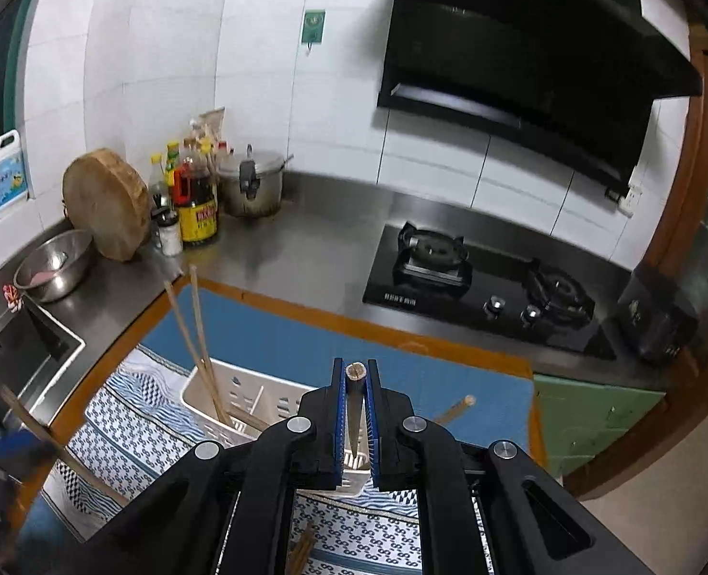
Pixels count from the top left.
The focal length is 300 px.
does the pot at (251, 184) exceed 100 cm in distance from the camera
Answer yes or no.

no

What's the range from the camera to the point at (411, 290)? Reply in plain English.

It's about 69.6 cm away.

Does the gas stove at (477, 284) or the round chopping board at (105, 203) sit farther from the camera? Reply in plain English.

That's the gas stove.

